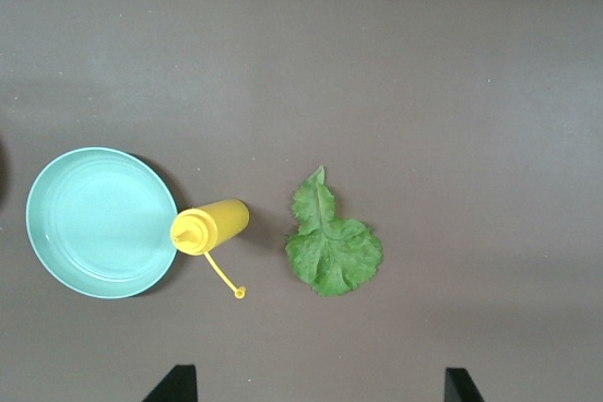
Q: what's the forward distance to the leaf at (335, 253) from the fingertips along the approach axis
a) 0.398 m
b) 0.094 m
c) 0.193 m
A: a) 0.398 m
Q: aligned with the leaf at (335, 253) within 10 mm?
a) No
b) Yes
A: a) No
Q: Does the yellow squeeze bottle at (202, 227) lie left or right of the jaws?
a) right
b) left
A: b) left
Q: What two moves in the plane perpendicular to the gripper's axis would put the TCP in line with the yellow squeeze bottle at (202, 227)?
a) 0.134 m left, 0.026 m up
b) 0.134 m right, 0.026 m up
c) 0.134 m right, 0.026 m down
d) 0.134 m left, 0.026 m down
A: a) 0.134 m left, 0.026 m up
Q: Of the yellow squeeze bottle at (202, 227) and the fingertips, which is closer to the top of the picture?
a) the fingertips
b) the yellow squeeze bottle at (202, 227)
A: b) the yellow squeeze bottle at (202, 227)
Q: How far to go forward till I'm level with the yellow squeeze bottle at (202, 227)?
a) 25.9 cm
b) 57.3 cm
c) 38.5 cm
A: a) 25.9 cm
